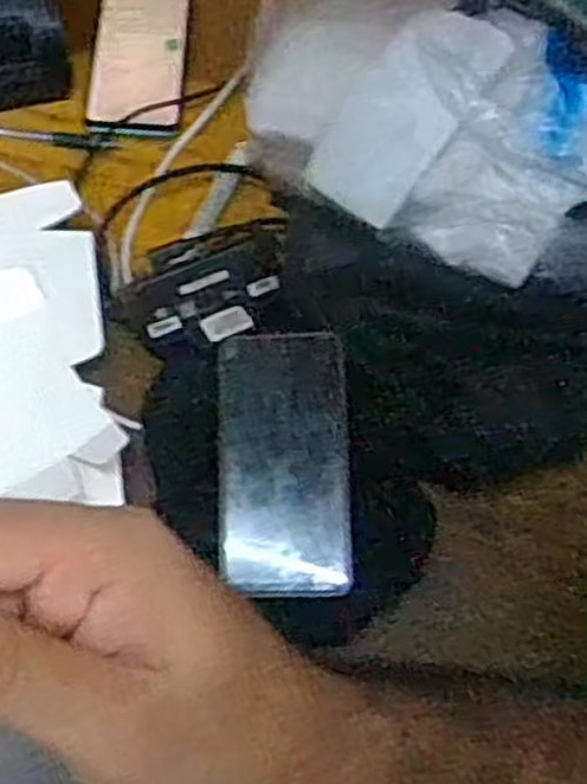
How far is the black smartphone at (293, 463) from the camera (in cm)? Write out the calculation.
Opposite edges: (283, 334), (287, 597)
Real span parallel to the image plane ≈ 16.1 cm
Apparent span = √((287 − 283)² + (597 − 334)²) = 263 px
Focal length ≈ 930 px
Depth = focal length × real span / apparent span = 930 × 16.1 / 263 = 56.9 cm
